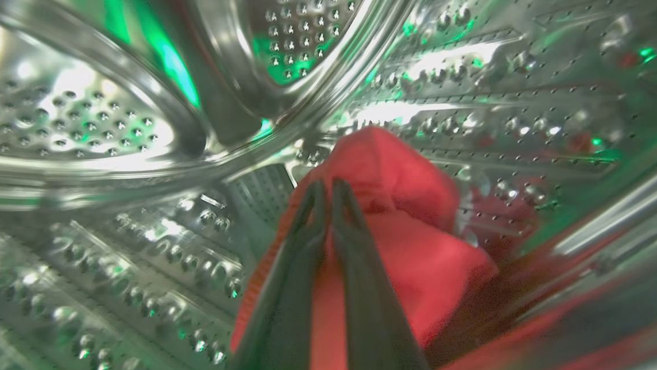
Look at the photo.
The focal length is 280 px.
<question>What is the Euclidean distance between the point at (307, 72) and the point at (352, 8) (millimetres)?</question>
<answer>About 81 millimetres</answer>
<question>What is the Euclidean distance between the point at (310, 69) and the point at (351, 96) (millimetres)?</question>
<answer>About 56 millimetres</answer>
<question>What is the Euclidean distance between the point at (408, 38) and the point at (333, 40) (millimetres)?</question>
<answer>About 80 millimetres</answer>
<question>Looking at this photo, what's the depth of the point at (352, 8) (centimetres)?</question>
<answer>About 28.3 centimetres</answer>
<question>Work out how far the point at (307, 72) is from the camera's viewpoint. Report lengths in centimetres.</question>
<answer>About 32.0 centimetres</answer>
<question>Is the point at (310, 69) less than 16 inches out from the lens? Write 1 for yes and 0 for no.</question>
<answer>1</answer>
